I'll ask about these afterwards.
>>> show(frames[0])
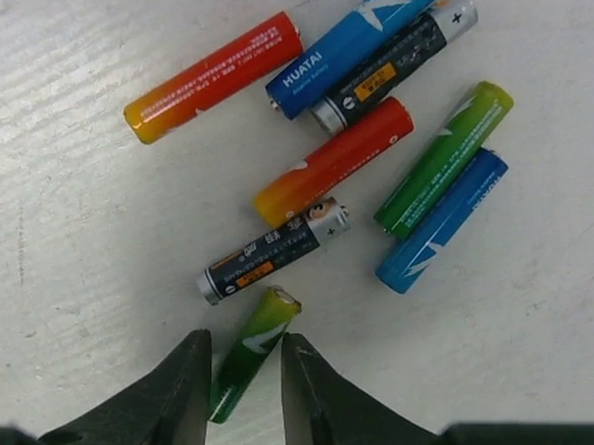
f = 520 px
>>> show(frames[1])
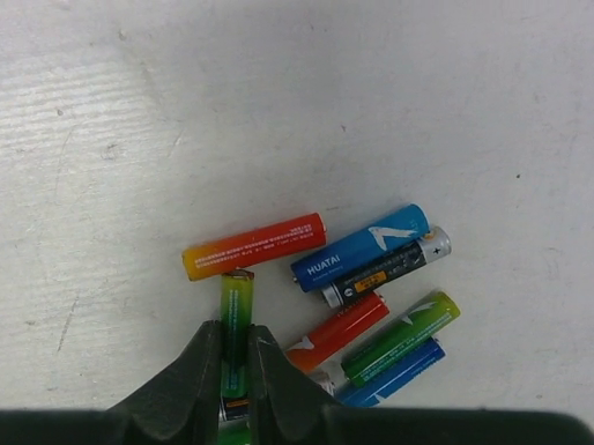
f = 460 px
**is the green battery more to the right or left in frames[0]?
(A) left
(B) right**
(B)

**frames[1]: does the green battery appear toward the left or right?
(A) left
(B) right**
(B)

